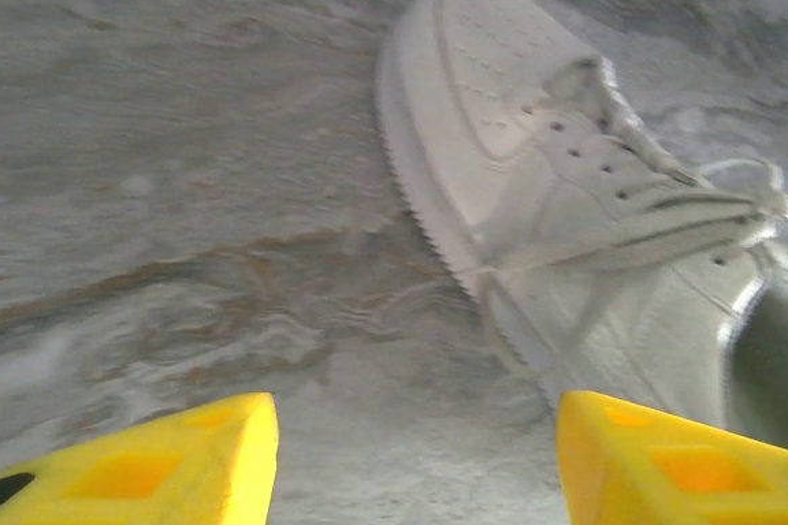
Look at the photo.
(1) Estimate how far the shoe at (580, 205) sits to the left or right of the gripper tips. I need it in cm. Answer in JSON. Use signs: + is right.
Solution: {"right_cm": 6.3}
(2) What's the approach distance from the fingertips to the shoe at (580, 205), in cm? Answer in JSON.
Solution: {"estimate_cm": 12.0}
